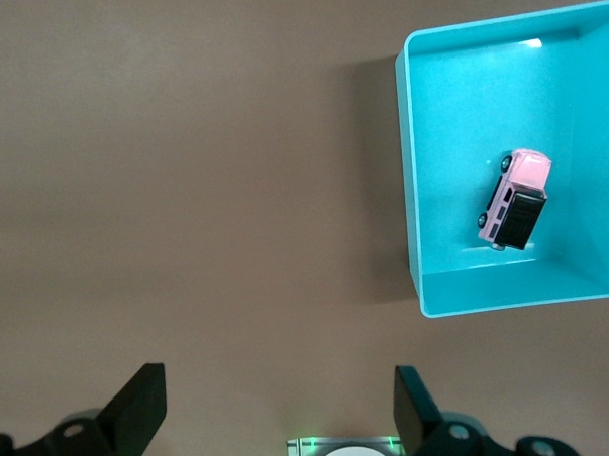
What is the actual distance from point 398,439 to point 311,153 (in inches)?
19.31

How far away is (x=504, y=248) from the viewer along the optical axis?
0.51m

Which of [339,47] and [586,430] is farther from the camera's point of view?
[586,430]

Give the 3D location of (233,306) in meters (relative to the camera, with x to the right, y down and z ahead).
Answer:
(-0.105, 0.116, 0.578)

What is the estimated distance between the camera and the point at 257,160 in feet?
1.69

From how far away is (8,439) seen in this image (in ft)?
0.35

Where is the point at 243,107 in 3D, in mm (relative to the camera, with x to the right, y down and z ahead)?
(-77, -153, 496)

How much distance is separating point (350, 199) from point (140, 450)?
43.0cm

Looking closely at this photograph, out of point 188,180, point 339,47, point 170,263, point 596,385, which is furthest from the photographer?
point 596,385

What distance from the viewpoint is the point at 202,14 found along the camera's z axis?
1.533 feet

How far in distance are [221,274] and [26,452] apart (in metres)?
0.46

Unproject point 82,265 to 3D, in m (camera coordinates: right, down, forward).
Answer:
(-0.322, 0.055, 0.565)

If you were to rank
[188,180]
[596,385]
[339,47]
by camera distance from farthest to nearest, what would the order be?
1. [596,385]
2. [188,180]
3. [339,47]

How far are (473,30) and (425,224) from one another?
242mm

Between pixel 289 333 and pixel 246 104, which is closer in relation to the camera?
pixel 246 104

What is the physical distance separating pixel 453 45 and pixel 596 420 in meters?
0.63

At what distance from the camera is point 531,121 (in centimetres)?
49.1

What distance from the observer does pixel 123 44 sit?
1.572 feet

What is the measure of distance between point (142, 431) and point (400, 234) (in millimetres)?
455

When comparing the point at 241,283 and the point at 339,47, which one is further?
the point at 241,283

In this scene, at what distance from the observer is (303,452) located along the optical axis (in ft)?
2.15

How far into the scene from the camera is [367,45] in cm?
47.2

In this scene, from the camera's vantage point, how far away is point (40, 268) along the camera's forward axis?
569 mm
